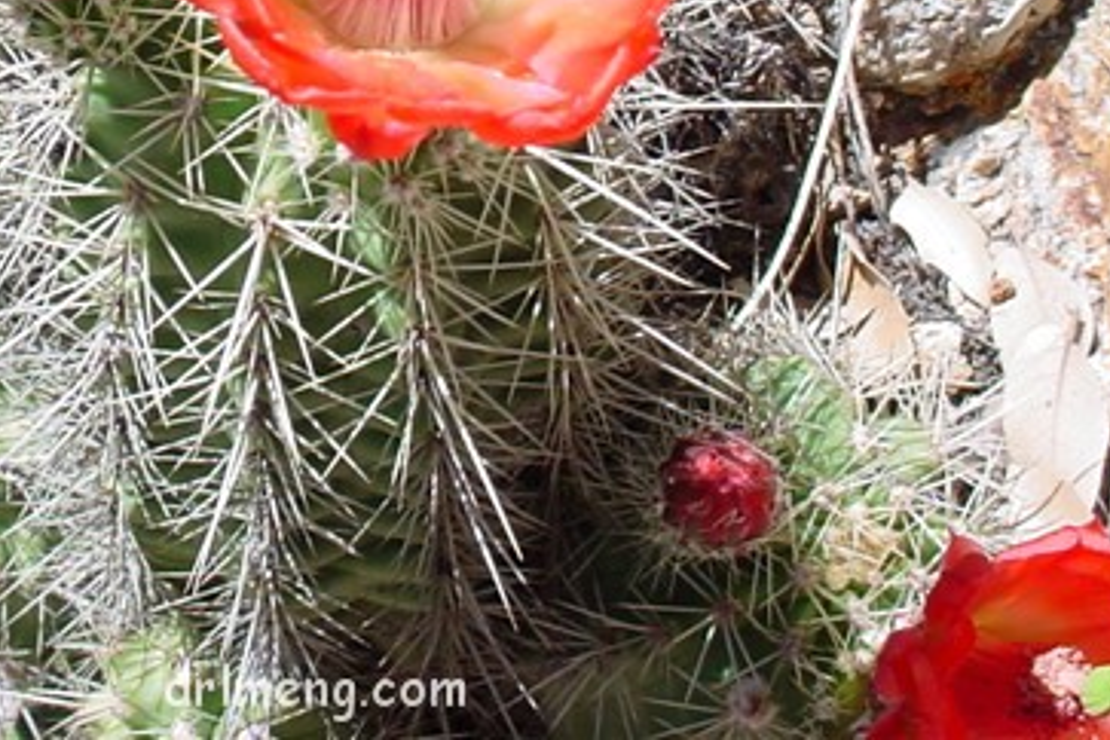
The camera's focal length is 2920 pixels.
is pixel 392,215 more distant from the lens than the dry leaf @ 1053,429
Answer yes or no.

No.

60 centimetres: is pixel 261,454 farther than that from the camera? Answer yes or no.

No.

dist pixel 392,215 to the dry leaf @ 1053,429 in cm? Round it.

9 centimetres.

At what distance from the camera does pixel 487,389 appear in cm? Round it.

28 centimetres.

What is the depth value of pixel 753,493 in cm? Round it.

28 centimetres.

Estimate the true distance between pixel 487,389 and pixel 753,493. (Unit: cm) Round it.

3 centimetres.

